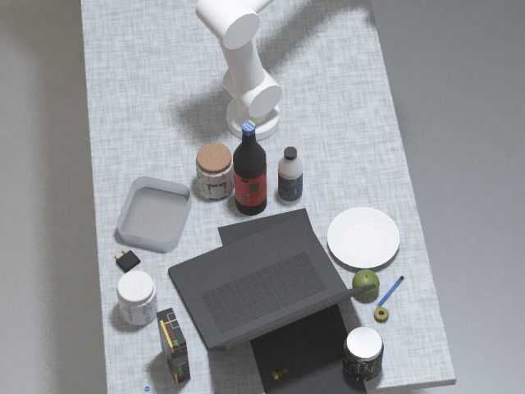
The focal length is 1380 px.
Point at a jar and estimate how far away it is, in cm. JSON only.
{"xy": [137, 298], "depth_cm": 302.0}
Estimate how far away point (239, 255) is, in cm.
318.9
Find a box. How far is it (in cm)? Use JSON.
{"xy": [173, 345], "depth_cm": 288.1}
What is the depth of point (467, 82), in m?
4.470
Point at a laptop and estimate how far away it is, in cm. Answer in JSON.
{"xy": [259, 284], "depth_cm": 314.5}
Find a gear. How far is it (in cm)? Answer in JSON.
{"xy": [381, 312], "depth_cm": 310.7}
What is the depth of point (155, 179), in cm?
327.8
